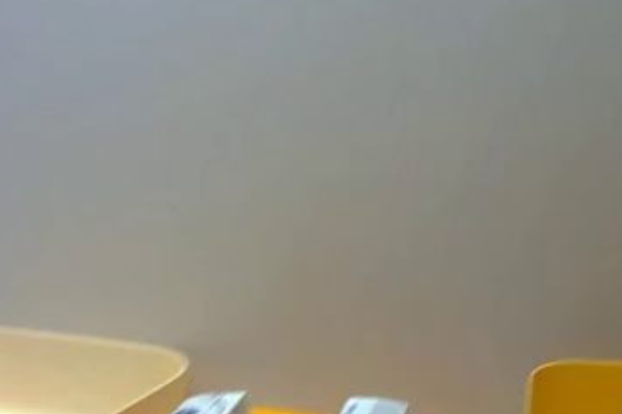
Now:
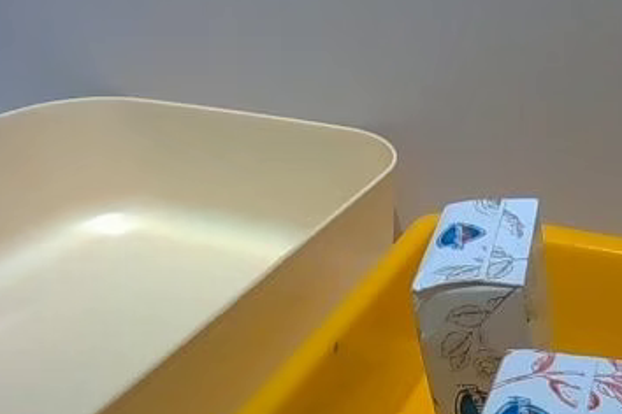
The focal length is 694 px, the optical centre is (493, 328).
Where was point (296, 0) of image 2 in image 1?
[119, 263]
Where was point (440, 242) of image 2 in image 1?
out of view
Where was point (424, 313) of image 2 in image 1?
out of view
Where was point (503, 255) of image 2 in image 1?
out of view
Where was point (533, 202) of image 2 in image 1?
[241, 394]
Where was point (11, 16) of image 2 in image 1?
out of view
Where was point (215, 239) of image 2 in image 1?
out of view
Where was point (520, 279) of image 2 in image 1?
out of view
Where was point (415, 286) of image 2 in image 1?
out of view
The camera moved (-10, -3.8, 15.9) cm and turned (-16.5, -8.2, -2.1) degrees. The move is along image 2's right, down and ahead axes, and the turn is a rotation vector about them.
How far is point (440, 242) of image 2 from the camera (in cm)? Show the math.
Match in image 1: out of view, so can't triangulate
Estimated depth ≈ 22.1 cm
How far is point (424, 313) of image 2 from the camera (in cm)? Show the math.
Match in image 1: out of view, so can't triangulate
Estimated depth ≈ 20.8 cm
